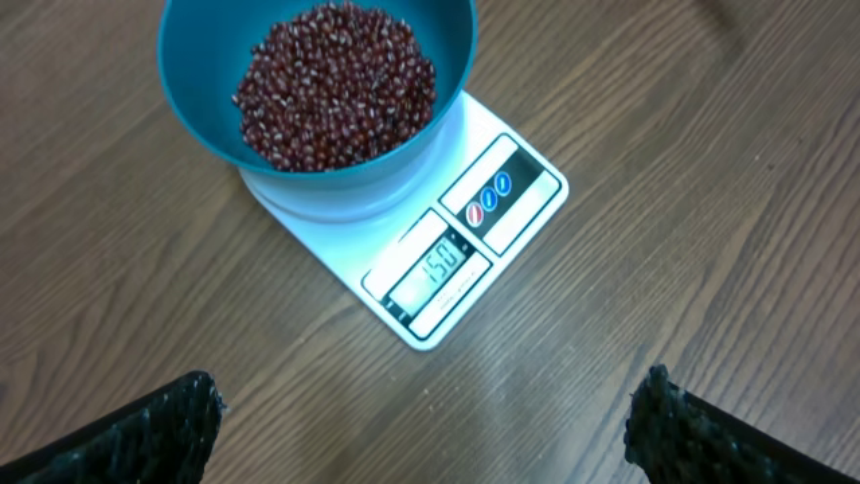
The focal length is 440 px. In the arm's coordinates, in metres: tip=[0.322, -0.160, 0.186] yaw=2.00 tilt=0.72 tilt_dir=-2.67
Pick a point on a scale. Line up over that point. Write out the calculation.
Scale: at (417, 235)
Where the gripper would land: (439, 375)
Gap right in the image ≈ -0.015 m
Gap up in the image ≈ 0.086 m
Image right, in the arm's axes = (cos(yaw), sin(yaw)) = (cos(2.00), sin(2.00)) = (-0.416, 0.909)
Image up, in the arm's axes = (-sin(yaw), cos(yaw)) = (-0.909, -0.416)
Move = gap right * image right + gap up * image up = -0.015 * (-0.416, 0.909) + 0.086 * (-0.909, -0.416) = (-0.072, -0.049) m
Target = tip + move = (0.322, -0.160) + (-0.072, -0.049) = (0.250, -0.209) m
Distance to move = sqrt((-0.072)^2 + (-0.049)^2) = 0.087 m
Lined up before the move (within 0.02 m)? 0.087 >= 0.02, so no
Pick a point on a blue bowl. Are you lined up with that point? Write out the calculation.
Blue bowl: at (212, 28)
Where the gripper would land: (439, 375)
Gap right in the image ≈ -0.139 m
Gap up in the image ≈ 0.203 m
Image right, in the arm's axes = (cos(yaw), sin(yaw)) = (cos(2.00), sin(2.00)) = (-0.416, 0.909)
Image up, in the arm's axes = (-sin(yaw), cos(yaw)) = (-0.909, -0.416)
Move = gap right * image right + gap up * image up = -0.139 * (-0.416, 0.909) + 0.203 * (-0.909, -0.416) = (-0.127, -0.211) m
Target = tip + move = (0.322, -0.160) + (-0.127, -0.211) = (0.195, -0.371) m
Distance to move = sqrt((-0.127)^2 + (-0.211)^2) = 0.246 m
Lined up (within 0.02 m)? 0.246 >= 0.02, so no
